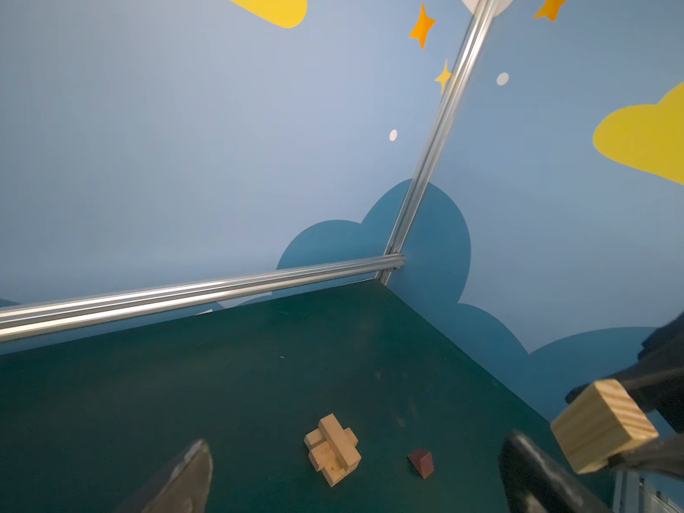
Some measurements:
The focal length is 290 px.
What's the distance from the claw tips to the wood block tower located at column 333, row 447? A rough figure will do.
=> 36 cm
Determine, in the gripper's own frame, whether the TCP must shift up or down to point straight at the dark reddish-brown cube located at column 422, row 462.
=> down
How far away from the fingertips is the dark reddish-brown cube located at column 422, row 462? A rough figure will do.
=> 44 cm
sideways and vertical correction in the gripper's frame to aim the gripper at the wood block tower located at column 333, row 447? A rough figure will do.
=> 3 cm to the left, 29 cm down
